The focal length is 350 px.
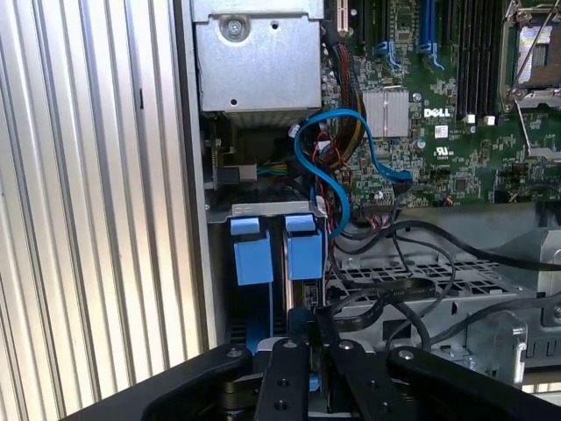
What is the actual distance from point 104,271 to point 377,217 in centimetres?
27.4

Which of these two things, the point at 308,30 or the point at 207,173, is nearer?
the point at 308,30

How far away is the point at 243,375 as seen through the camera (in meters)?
0.100

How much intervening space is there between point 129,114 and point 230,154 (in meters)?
0.151

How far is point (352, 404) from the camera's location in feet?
0.264

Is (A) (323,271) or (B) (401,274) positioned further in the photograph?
(B) (401,274)

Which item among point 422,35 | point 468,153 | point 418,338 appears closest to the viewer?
point 418,338

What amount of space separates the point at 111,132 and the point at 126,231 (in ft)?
0.309

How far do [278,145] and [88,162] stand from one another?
177mm

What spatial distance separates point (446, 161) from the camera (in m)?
0.343

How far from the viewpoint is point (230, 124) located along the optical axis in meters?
0.224

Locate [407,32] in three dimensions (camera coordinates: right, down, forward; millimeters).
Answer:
(117, -167, 315)

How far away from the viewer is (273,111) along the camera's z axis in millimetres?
187

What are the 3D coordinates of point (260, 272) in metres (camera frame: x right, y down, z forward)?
(-0.011, 0.034, 0.204)

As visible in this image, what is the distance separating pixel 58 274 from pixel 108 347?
9.0 cm

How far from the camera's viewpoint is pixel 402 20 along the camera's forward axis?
0.314 meters

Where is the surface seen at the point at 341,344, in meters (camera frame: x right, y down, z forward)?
(0.019, 0.041, 0.109)

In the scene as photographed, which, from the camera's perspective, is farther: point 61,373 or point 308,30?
point 61,373

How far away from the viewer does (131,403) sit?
0.256 feet

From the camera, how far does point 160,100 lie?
0.323 meters

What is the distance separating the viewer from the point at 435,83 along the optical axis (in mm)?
327

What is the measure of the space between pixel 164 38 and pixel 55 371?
1.138 ft

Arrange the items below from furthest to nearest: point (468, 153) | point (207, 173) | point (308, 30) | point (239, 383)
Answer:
1. point (468, 153)
2. point (207, 173)
3. point (308, 30)
4. point (239, 383)
